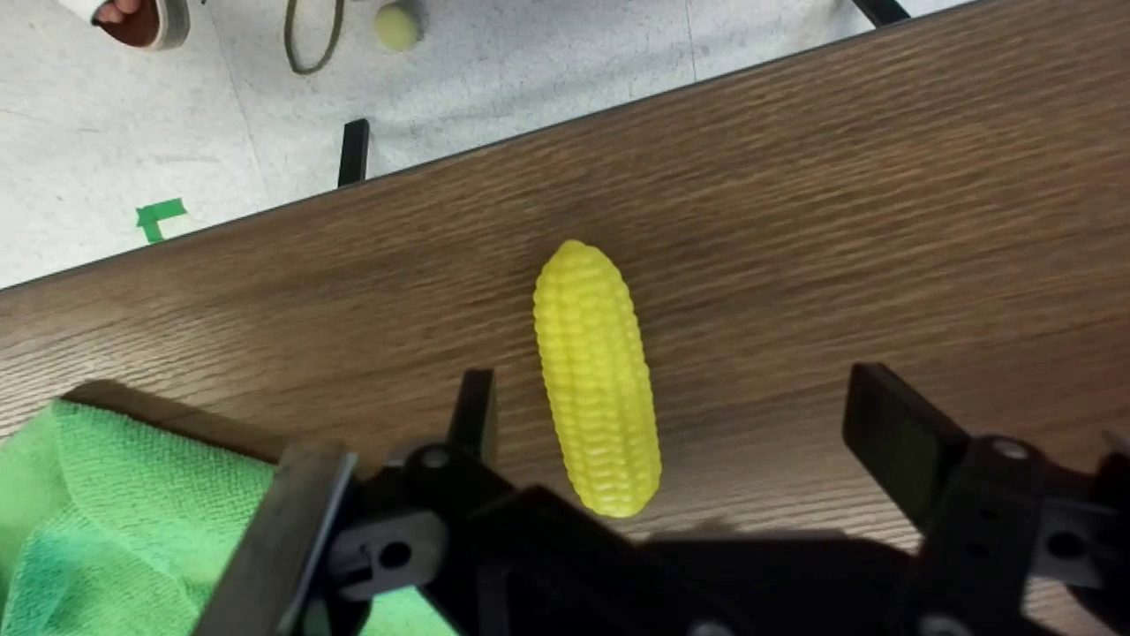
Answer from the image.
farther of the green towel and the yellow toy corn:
the green towel
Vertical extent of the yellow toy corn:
4.3 centimeters
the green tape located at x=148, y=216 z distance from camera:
92.4 centimeters
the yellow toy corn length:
8.3 centimeters
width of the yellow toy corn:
3.0 centimeters
